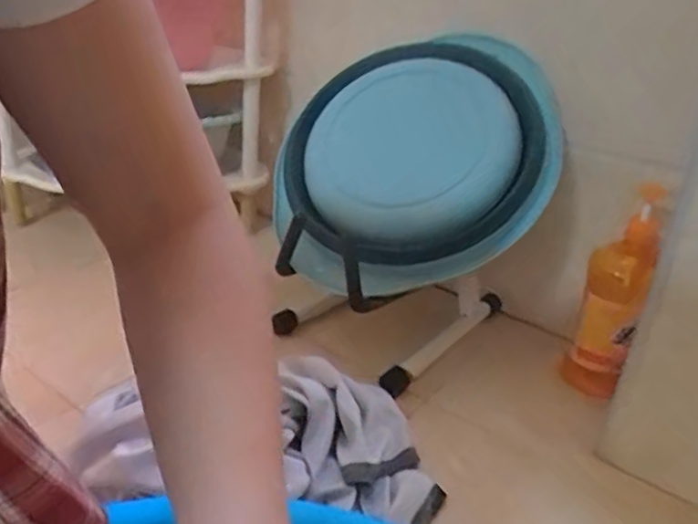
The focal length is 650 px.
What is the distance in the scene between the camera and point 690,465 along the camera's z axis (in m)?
0.706

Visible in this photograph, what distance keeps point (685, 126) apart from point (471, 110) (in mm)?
239

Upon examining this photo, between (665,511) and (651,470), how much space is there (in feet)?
0.184

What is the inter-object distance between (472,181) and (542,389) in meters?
0.325

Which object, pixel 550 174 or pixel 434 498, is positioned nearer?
pixel 434 498

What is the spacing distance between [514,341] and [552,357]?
8.1 cm

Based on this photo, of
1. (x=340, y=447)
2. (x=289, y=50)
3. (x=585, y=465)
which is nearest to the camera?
(x=340, y=447)

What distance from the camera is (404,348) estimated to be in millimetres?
1037

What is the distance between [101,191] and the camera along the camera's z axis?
30.2 centimetres

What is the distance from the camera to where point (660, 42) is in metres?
0.774

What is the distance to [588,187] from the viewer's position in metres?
0.845

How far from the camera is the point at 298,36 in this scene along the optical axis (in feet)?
3.591

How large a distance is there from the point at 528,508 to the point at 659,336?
0.220m

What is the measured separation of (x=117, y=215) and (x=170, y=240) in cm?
2.7

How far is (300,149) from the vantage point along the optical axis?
2.910 ft

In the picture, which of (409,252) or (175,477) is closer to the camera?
(175,477)

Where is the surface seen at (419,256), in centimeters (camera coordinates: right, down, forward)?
(8.9, -0.6, 83.0)

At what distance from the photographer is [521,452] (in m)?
0.735

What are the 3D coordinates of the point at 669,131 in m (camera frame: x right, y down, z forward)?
(0.361, -0.148, 0.736)

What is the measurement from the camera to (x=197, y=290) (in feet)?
0.982

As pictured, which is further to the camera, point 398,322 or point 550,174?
point 398,322

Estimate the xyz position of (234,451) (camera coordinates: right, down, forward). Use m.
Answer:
(-0.049, 0.081, 0.281)

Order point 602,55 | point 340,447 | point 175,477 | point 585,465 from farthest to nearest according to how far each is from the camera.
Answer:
point 602,55 → point 585,465 → point 340,447 → point 175,477
